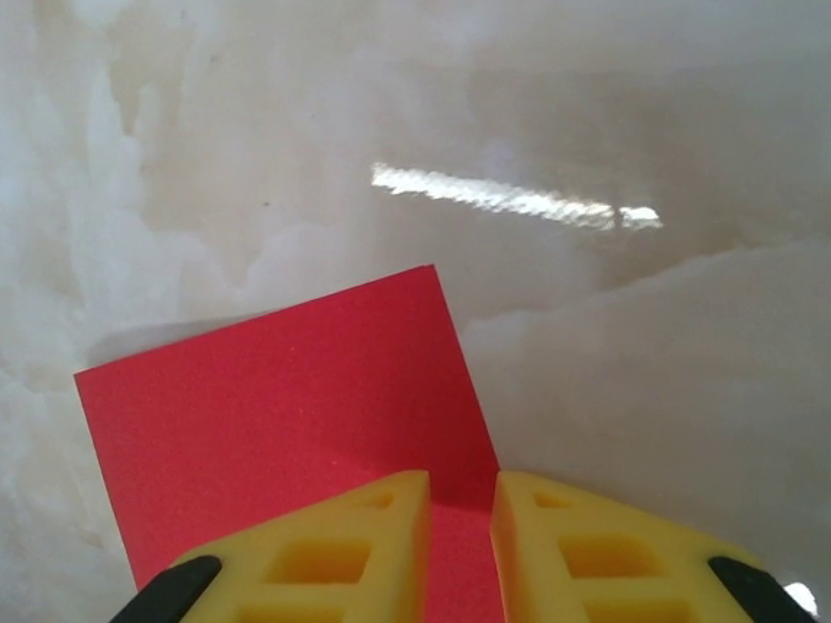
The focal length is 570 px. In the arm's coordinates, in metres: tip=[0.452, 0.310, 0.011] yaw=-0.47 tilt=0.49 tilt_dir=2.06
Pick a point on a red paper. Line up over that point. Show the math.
Red paper: at (229, 428)
Spot straight below the gripper: (467, 496)
Gap right in the image ≈ -0.052 m
Gap up in the image ≈ 0.003 m
Image right, in the arm's axes = (cos(yaw), sin(yaw)) = (cos(-0.47), sin(-0.47)) = (0.892, -0.453)
Image up, in the arm's axes = (-sin(yaw), cos(yaw)) = (0.453, 0.892)
Move = gap right · image right + gap up · image up = -0.052 · (0.892, -0.453) + 0.003 · (0.453, 0.892) = (-0.045, 0.026) m
New position = tip + move = (0.452, 0.310) + (-0.045, 0.026) = (0.407, 0.336) m
Length of the move = √((-0.045)² + 0.026²) = 0.052 m
Lined up already (within 0.02 m)? 0.052 ≥ 0.02, so no
